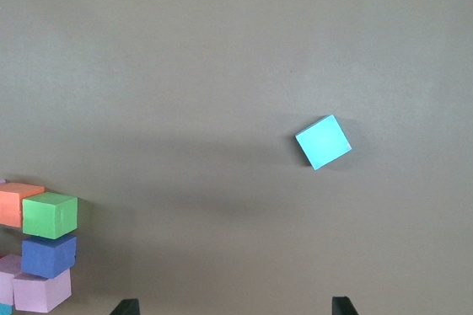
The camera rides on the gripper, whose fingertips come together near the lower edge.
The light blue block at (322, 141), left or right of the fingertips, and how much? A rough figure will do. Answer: Estimate: 4 inches to the right.
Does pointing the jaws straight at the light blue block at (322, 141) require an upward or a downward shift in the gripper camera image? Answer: Shift up.
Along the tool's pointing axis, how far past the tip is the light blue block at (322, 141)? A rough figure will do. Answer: 13 inches in the pointing direction.
